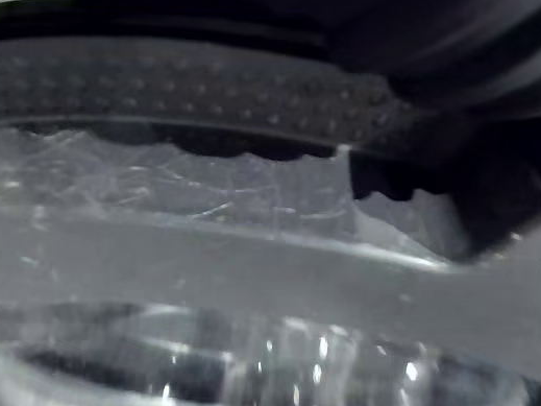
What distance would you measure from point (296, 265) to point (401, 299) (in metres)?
0.022

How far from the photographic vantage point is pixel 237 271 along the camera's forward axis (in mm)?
63

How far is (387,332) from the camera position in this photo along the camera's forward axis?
0.063 metres

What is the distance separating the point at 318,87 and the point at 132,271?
2.00 inches

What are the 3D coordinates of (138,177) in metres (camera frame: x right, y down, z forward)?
(-0.024, -0.004, 0.059)

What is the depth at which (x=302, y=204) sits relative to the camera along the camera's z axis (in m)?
0.060

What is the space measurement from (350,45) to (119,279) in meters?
0.062

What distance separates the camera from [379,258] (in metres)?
0.059

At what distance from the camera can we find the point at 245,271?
0.063m

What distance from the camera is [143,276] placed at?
0.216 feet

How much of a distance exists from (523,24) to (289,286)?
5.7 cm

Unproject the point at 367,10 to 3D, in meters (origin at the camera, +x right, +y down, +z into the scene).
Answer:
(0.013, -0.025, 0.041)

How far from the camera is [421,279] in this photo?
5.9 centimetres

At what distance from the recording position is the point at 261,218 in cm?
6.1

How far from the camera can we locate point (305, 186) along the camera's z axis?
0.196 ft

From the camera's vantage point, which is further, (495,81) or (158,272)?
(158,272)

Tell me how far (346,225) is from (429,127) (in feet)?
0.074

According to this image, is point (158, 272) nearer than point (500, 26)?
No

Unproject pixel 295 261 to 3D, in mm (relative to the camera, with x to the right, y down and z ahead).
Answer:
(5, 11, 62)
